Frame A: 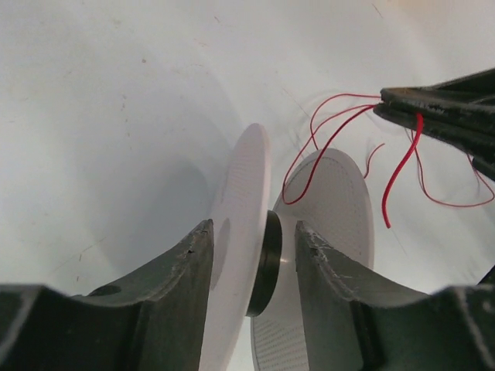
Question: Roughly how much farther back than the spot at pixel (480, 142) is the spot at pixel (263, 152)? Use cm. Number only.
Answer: 4.8

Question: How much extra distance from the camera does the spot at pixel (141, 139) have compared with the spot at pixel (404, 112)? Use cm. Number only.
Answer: 19.3

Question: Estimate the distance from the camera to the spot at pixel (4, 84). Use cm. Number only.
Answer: 32.7

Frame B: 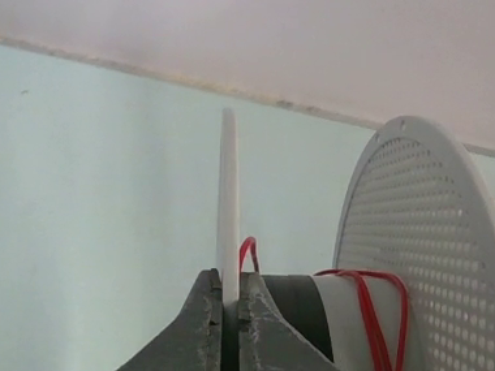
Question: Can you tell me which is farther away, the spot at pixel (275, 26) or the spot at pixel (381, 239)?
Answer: spot at pixel (275, 26)

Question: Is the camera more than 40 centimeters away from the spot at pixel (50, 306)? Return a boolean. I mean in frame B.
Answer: true

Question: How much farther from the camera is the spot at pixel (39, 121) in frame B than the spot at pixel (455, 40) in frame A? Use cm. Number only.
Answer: 11.9

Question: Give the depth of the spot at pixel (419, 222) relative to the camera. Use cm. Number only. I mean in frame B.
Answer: 17.3

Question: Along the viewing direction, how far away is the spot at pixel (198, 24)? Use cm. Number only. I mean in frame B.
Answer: 70.3

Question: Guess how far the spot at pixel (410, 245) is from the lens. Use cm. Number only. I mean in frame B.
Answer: 17.8

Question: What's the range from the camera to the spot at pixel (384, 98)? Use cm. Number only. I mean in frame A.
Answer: 16.3

